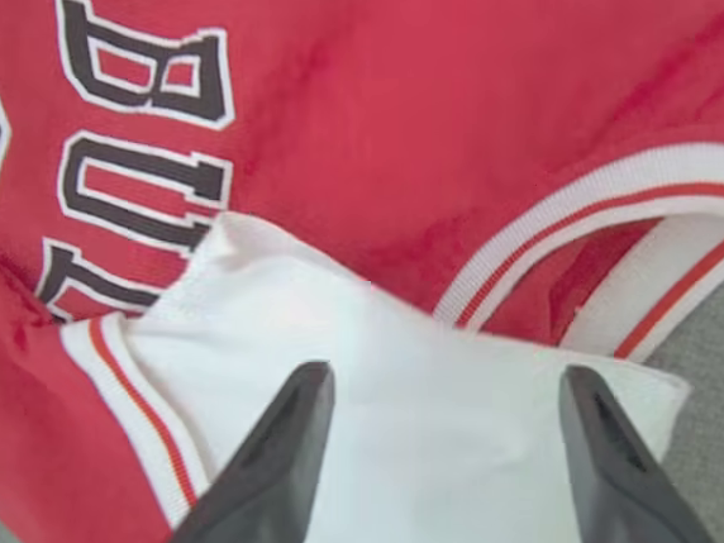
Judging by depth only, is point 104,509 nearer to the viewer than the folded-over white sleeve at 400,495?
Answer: no
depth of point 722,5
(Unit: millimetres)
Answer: Approximately 149 millimetres.
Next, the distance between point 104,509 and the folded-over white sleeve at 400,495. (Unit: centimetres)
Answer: I'd say 8.8 centimetres.
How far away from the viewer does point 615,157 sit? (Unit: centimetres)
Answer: About 15.4 centimetres from the camera.
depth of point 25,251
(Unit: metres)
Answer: About 0.204 metres from the camera.
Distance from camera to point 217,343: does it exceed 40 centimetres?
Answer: no
